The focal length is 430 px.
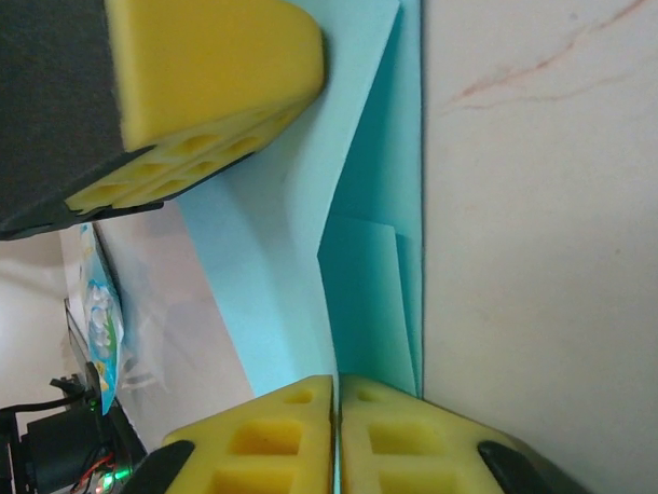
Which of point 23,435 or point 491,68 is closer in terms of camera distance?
point 491,68

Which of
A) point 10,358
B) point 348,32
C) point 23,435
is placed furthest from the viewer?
point 10,358

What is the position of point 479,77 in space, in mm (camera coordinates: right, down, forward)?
(23, -26, 64)

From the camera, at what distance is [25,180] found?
0.242 ft

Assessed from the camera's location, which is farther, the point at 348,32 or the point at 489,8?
the point at 348,32

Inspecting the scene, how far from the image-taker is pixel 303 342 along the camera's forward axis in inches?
4.37

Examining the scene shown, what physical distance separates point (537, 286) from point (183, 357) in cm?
18.0

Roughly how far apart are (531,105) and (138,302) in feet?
0.832

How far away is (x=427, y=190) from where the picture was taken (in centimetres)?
7.4

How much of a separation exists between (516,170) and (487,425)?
0.043 meters

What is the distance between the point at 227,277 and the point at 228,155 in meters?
0.056

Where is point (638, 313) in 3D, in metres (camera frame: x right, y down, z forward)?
(0.038, 0.008, 0.052)

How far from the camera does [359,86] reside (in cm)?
8.2

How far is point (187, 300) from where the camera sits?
0.612 feet

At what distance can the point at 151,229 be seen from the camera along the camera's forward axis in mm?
216

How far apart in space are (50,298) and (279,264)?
25.57 inches

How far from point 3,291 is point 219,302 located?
0.596 meters

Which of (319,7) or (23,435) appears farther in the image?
(23,435)

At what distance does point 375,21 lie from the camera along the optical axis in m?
0.076

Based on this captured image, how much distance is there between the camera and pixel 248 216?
0.124 m

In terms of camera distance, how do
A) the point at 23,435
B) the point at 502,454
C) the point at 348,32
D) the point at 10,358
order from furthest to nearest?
1. the point at 10,358
2. the point at 23,435
3. the point at 348,32
4. the point at 502,454

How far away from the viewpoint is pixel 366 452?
0.062 meters

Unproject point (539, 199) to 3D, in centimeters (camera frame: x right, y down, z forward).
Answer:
(3.0, -0.7, 5.9)
